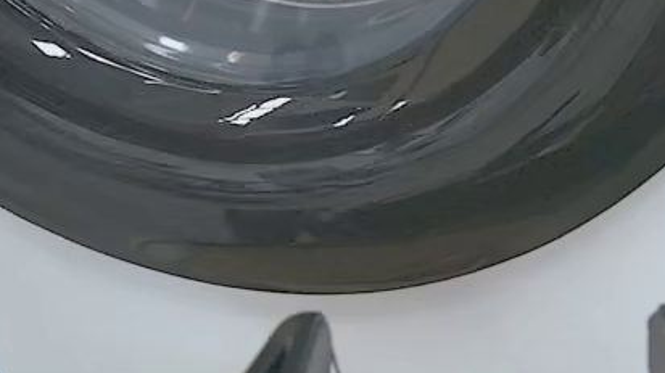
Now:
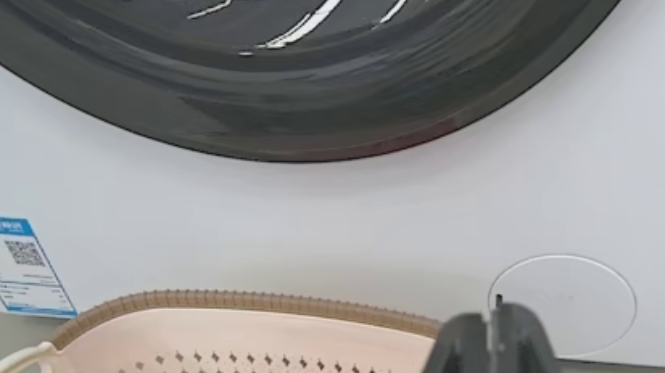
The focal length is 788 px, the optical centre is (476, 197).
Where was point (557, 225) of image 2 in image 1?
[587, 371]
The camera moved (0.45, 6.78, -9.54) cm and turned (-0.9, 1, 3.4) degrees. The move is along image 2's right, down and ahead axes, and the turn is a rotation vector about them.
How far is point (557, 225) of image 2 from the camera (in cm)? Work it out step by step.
Same point in image 1: (587, 371)
Lens distortion: small
With the camera's turn undone = (587, 371) rotated by (0.9, -1, -3.4) degrees = (582, 351)
Disparity in y = 351 − 225 = 126 px
Pixels from centre = 351 − 197 = 154 px
Depth = (focal length × move down − pixels from centre × move ahead) / disparity = (788 × 6.78 − 154 × (-9.54)) / 126 = (5342.64 − (-1469.16)) / 126 = 6811.8 / 126 = 54.1 cm
